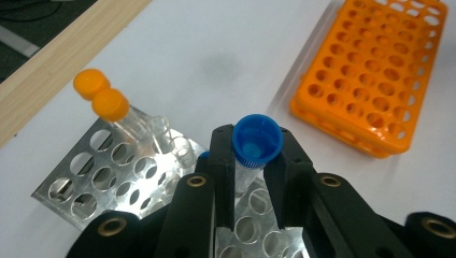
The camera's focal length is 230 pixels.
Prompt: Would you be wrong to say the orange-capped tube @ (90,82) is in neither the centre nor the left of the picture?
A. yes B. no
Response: A

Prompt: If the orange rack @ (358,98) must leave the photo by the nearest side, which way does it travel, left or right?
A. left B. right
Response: B

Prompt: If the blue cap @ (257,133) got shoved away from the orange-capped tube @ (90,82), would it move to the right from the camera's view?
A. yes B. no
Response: A

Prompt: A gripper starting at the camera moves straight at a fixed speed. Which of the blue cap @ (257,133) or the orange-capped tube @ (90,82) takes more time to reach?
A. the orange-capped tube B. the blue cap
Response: A

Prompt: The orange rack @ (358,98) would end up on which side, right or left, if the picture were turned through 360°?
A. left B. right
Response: B

